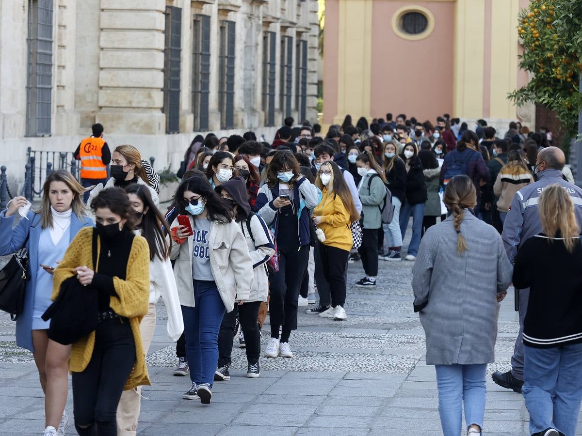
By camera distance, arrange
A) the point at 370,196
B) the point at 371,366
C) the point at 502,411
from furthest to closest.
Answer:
the point at 370,196 > the point at 371,366 > the point at 502,411

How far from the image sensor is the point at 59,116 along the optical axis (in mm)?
47205

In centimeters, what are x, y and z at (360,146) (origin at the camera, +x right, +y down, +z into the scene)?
(96, -99, 3132)

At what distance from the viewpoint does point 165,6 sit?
50.2 metres

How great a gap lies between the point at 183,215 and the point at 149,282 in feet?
12.2

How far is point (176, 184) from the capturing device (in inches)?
1842

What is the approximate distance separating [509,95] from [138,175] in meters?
22.9

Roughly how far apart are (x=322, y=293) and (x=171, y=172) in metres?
27.2

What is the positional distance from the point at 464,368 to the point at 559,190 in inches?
45.1

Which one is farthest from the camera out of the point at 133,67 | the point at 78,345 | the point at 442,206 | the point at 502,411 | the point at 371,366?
the point at 133,67

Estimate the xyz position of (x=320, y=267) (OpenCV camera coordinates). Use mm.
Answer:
(301, 497, 22937)

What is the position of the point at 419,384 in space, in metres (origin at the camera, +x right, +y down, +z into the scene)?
(0.95, 1.24, 16.84)

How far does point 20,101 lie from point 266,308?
24170 mm

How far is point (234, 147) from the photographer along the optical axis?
25596 millimetres

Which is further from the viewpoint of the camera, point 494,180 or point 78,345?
point 494,180

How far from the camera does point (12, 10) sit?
4074cm

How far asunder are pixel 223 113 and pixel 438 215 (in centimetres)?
3168

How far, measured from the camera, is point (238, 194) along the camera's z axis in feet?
54.2

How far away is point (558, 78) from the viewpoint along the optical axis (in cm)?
3164

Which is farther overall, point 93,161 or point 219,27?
point 219,27

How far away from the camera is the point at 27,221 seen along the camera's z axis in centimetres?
1319

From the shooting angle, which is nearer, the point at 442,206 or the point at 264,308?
the point at 264,308

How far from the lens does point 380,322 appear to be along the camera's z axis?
74.0ft
